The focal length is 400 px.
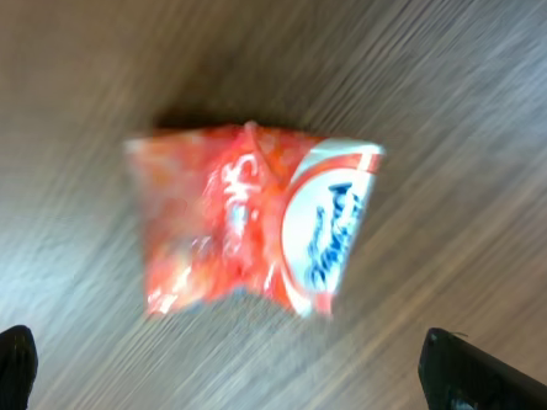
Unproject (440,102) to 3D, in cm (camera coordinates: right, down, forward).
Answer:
(5.5, -3.4, 14.0)

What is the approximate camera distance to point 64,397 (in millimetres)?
172

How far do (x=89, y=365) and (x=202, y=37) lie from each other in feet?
0.469

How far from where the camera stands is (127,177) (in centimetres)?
13.7

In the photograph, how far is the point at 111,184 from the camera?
137 millimetres

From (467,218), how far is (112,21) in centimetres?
14.3

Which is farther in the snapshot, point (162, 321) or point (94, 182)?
point (162, 321)

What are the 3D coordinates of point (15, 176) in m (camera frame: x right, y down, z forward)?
(-0.091, -0.010, 0.131)

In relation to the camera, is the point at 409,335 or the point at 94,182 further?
the point at 409,335

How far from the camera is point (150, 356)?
16.8cm

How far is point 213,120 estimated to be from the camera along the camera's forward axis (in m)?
0.133

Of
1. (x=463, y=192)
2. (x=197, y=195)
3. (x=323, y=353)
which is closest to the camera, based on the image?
(x=197, y=195)

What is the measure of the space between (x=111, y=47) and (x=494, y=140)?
0.134m

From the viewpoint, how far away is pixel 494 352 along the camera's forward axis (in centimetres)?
18.7

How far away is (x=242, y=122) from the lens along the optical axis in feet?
0.441

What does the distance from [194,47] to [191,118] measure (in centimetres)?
2.3

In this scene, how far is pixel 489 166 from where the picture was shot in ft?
0.498

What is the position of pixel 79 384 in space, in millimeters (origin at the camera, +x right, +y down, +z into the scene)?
(-87, 81, 170)

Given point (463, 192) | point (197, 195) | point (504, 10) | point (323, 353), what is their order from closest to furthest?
point (197, 195)
point (504, 10)
point (463, 192)
point (323, 353)

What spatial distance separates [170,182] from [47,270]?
8.0 centimetres

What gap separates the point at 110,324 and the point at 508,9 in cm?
18.1

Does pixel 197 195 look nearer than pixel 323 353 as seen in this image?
Yes

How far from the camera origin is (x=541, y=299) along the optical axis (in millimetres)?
178
